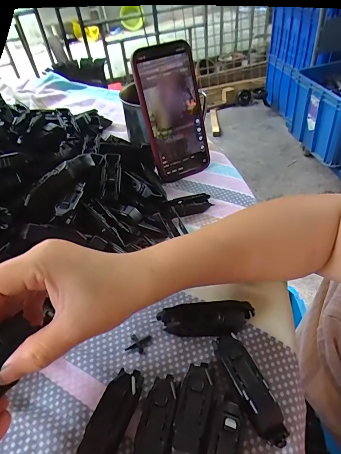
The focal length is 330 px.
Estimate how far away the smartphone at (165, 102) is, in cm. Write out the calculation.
Edge pixels: (157, 44), (185, 177)
Actual span across the view ≈ 17.2 cm
Span in the image = √((185 - 157)² + (177 - 44)²) = 136 px
Distance from the camera = focal length × actual span / span in the image = 330 × 17.2 / 136 = 41.7 cm
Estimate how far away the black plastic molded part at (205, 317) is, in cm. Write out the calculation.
Edge pixels: (156, 319), (254, 313)
Actual span across the view ≈ 8.3 cm
Span in the image = √((254 - 156)² + (319 - 313)²) = 98 px
Distance from the camera = focal length × actual span / span in the image = 330 × 8.3 / 98 = 27.9 cm
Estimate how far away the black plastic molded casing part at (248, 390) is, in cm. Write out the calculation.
Edge pixels: (224, 336), (282, 447)
Actual span across the view ≈ 9.0 cm
Span in the image = √((282 - 224)² + (447 - 336)²) = 125 px
Distance from the camera = focal length × actual span / span in the image = 330 × 9.0 / 125 = 23.8 cm
